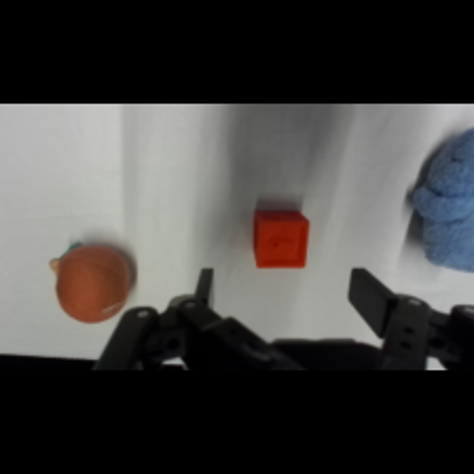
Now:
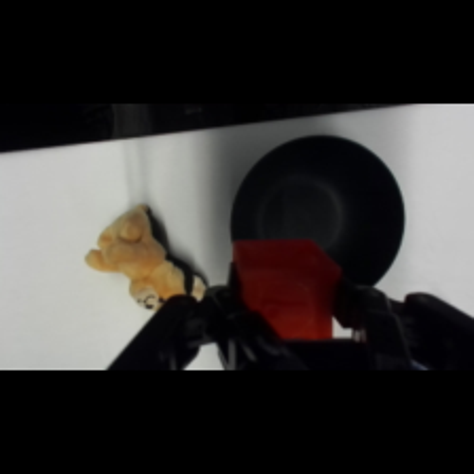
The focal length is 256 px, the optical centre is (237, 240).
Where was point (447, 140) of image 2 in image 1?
out of view
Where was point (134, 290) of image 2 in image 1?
out of view
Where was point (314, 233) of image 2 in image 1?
out of view
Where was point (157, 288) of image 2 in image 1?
out of view
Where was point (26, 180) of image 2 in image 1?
out of view
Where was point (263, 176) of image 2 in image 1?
out of view
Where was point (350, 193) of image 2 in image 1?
out of view
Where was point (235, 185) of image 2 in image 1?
out of view
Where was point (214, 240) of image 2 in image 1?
out of view
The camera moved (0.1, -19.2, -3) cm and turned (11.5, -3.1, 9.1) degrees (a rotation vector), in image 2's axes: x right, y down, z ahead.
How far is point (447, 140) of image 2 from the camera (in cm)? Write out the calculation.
Match in image 1: out of view, so can't triangulate
Depth ≈ 30.3 cm
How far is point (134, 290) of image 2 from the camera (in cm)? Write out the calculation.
Match in image 1: out of view, so can't triangulate
Depth ≈ 28.0 cm
